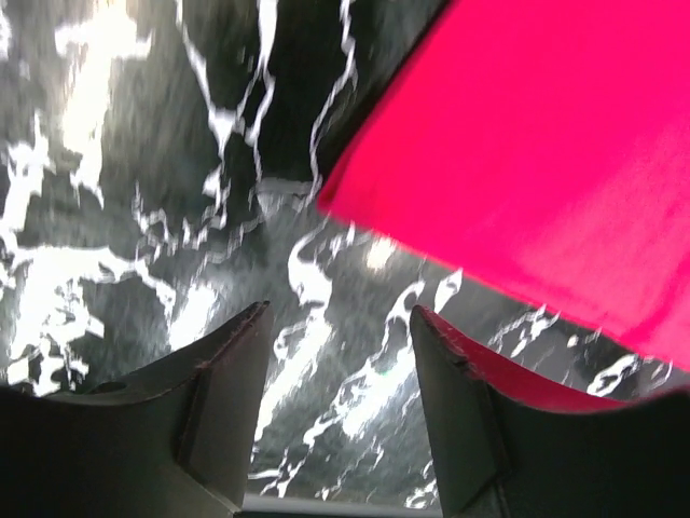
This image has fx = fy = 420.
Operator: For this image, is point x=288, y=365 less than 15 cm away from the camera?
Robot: Nope.
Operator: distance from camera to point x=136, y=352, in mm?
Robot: About 179 mm.
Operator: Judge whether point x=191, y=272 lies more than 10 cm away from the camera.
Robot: Yep.
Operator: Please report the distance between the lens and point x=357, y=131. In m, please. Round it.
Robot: About 0.14 m.
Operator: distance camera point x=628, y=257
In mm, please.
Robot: About 193 mm.
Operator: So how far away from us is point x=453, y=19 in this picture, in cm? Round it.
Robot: About 12 cm.
